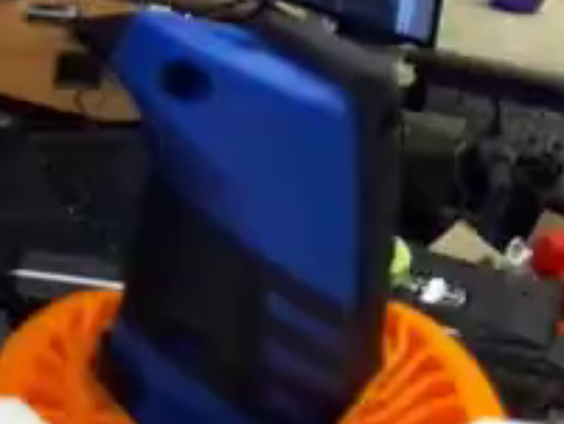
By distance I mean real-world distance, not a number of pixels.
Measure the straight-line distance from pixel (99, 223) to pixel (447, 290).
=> 33.6 cm.
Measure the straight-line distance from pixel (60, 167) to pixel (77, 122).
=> 40.9 cm.
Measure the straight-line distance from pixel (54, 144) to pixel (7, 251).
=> 24.0 cm.
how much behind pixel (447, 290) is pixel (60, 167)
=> 24.2 cm.
